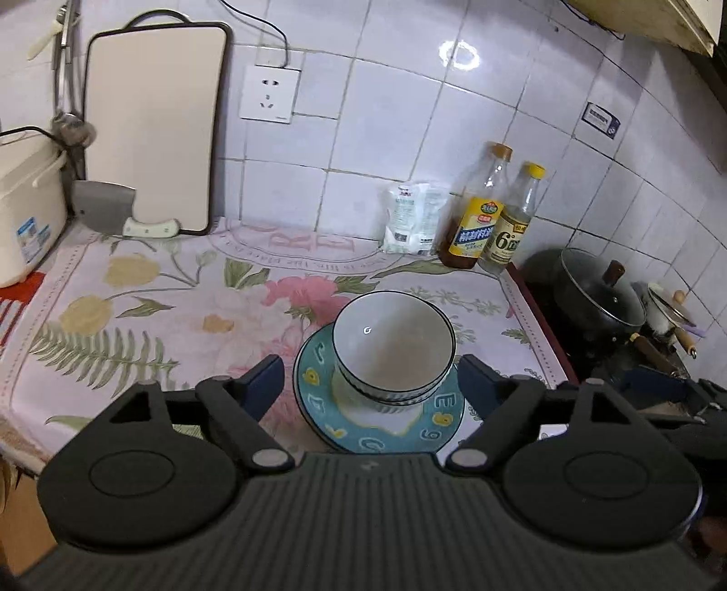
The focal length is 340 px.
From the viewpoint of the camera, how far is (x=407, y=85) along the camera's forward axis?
0.487m

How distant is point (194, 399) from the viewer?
0.085 metres

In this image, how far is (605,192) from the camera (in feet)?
2.133

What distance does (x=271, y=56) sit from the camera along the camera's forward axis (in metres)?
0.429

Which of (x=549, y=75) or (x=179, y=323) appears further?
(x=549, y=75)

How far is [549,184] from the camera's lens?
63.4cm

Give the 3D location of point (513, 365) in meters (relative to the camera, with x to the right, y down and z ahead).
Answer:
(0.239, 0.140, 0.505)

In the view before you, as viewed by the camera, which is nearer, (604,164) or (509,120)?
(509,120)

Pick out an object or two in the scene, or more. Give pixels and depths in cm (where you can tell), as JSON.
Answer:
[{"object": "teal plate", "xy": [436, 423], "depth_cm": 36.4}, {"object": "cutting board", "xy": [152, 123], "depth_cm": 43.0}, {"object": "rice cooker", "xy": [25, 214]}, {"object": "cleaver", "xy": [122, 214], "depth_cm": 48.9}, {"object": "floral counter cloth", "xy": [150, 314], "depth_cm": 40.6}, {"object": "white bag", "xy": [411, 218], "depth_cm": 61.4}]

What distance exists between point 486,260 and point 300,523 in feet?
2.308

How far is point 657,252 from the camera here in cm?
81.0

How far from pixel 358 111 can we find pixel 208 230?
332 mm

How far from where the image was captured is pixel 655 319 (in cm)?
69.2

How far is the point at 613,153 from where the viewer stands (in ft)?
1.907

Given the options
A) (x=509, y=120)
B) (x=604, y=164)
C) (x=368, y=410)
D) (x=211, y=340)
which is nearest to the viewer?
(x=368, y=410)

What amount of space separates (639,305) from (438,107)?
0.604 m

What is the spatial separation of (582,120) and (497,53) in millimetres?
242

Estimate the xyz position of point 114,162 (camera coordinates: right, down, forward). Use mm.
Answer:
(-444, -207, 448)
